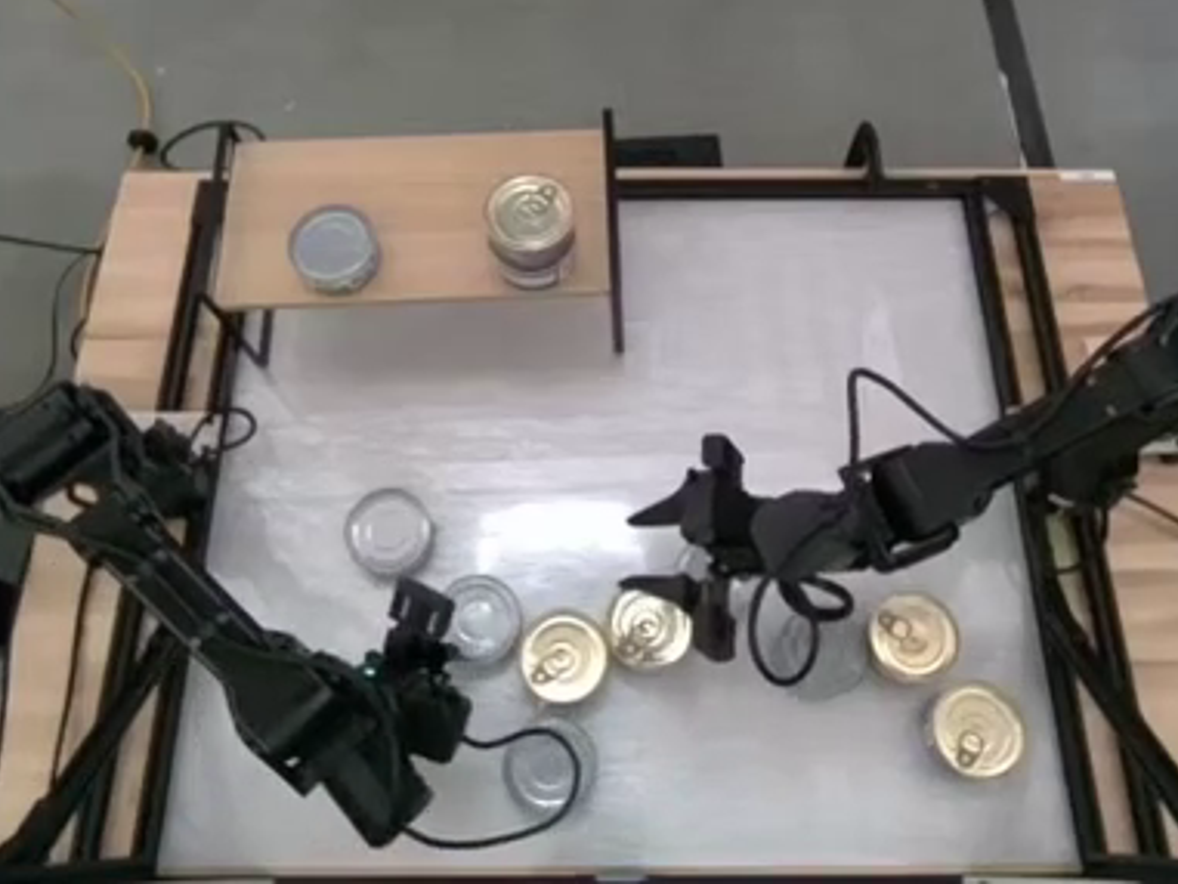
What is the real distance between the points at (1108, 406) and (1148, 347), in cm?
4.7
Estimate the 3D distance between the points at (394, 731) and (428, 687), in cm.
4.6
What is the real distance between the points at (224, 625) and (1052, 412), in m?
0.592
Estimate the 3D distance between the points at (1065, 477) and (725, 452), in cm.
33.5
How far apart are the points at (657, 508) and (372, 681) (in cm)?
27.4
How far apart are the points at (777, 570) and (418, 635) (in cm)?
30.8
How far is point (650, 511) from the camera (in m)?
0.857
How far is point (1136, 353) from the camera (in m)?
0.664
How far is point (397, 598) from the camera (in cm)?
85.0
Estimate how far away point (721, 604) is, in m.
0.769
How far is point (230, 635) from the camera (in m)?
0.671
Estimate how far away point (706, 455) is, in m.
0.838
